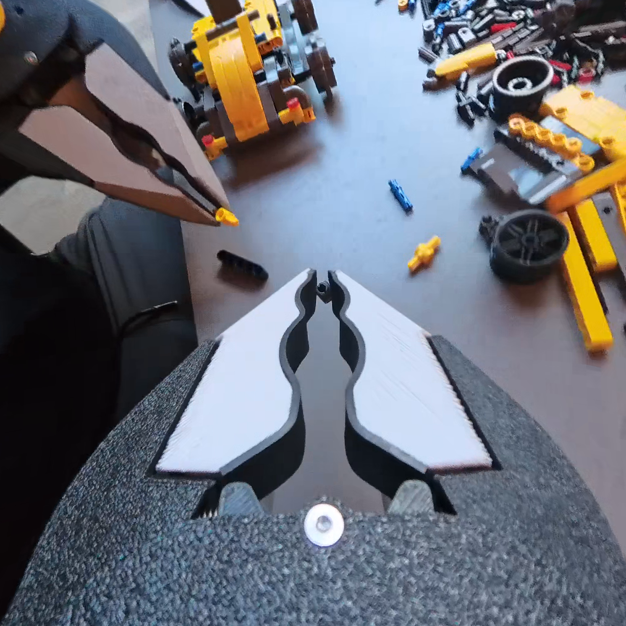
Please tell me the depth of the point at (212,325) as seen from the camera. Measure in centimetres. 21.7 cm
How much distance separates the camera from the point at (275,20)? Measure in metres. 0.242 m
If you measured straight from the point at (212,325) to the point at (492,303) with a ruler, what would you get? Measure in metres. 0.163 m
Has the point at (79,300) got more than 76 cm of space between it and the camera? Nope
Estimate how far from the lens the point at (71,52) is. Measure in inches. 6.9 in
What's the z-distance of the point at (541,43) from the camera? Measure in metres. 0.209 m
